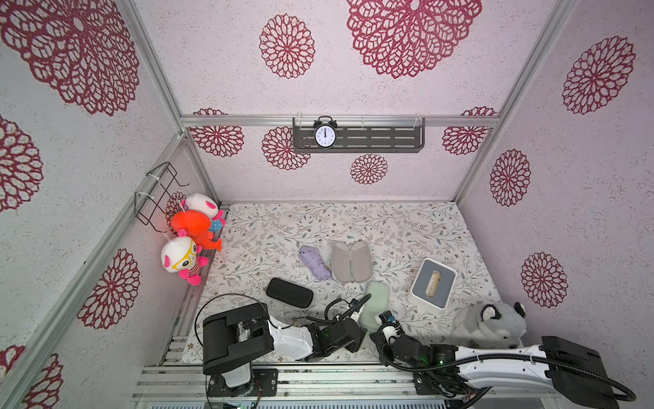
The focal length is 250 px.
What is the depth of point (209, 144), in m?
1.038
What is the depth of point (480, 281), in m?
0.974
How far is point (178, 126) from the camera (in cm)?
94.1
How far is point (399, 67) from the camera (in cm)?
82.8
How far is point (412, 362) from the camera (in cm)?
63.4
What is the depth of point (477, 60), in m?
0.814
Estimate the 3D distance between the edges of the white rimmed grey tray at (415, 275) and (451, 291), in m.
0.137
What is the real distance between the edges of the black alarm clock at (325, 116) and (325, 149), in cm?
12.4
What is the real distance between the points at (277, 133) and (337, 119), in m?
0.247
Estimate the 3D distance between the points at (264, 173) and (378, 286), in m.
0.699
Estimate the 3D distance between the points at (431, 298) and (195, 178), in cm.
107.0
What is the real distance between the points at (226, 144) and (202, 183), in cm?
23.3
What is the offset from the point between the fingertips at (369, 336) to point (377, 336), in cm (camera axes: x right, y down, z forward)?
1.6, -2.3, -5.0
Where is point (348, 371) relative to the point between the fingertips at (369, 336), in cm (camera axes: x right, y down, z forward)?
-7.4, 8.8, -4.5
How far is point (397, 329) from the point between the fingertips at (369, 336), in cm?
14.2
